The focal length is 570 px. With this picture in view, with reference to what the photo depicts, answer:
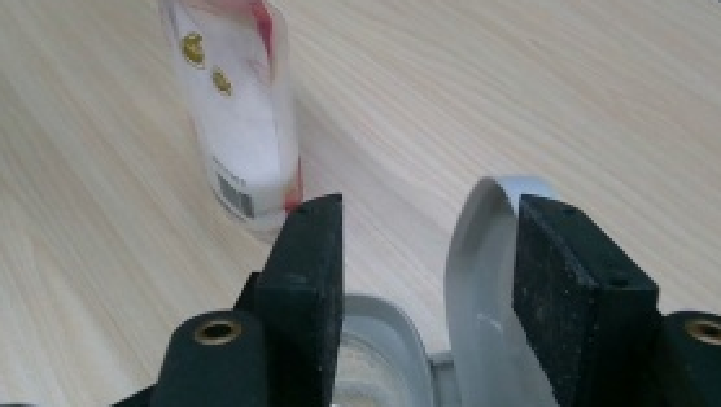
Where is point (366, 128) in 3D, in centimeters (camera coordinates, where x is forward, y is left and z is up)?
(37.9, -0.5, 5.0)

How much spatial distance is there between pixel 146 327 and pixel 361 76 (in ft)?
0.726

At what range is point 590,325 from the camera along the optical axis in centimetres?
7.3

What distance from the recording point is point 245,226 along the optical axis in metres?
0.335

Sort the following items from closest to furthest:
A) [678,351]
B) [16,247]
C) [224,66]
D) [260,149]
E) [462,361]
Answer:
[678,351] < [462,361] < [224,66] < [260,149] < [16,247]

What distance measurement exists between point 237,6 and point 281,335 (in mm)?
162

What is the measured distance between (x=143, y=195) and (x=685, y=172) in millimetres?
344

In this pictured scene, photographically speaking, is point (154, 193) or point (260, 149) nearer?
point (260, 149)

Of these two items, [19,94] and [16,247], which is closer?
[16,247]

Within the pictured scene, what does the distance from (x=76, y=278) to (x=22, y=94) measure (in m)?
0.160

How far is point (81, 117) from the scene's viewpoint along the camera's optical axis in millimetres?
382

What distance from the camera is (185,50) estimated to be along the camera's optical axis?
9.48 inches

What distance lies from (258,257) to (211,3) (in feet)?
0.502

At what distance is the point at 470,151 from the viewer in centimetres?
36.7

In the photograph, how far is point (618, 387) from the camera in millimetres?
74

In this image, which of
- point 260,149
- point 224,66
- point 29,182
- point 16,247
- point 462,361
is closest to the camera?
point 462,361

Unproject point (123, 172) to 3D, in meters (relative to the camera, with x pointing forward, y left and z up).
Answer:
(0.357, 0.148, 0.020)

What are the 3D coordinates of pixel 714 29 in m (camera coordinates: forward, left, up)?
(0.442, -0.287, 0.141)

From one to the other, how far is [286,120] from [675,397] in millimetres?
212

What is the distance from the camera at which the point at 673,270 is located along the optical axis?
317mm

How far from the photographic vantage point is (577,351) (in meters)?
0.076

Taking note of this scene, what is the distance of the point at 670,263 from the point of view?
32.0 cm

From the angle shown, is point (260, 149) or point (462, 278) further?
point (260, 149)
